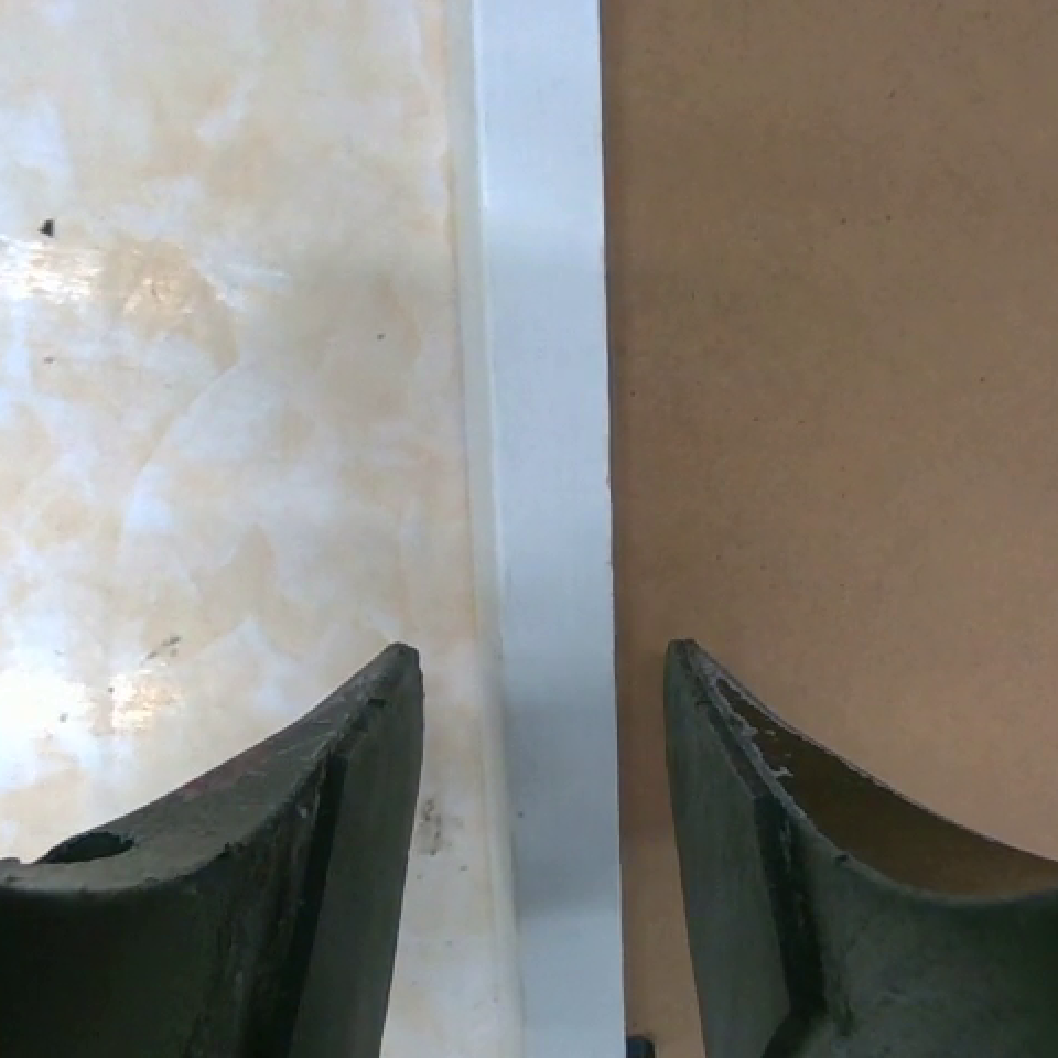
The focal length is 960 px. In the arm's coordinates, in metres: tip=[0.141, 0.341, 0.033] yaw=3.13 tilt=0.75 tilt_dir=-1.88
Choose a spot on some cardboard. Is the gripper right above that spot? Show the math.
Cardboard: at (1056, 254)
Going straight down, the gripper lands at: (539, 663)
Error right in the image: about 0.092 m
Error up in the image: about 0.067 m
Image right, in the arm's axes = (cos(yaw), sin(yaw)) = (cos(3.13), sin(3.13)) = (-1.000, 0.012)
Image up, in the arm's axes = (-sin(yaw), cos(yaw)) = (-0.012, -1.000)
Move = error right * image right + error up * image up = 0.092 * (-1.000, 0.012) + 0.067 * (-0.012, -1.000) = (-0.093, -0.066) m
Target = tip + move = (0.141, 0.341) + (-0.093, -0.066) = (0.048, 0.275) m
Length of the move = sqrt((-0.093)^2 + (-0.066)^2) = 0.114 m
Lined up (within 0.02 m)? 0.114 >= 0.02, so no
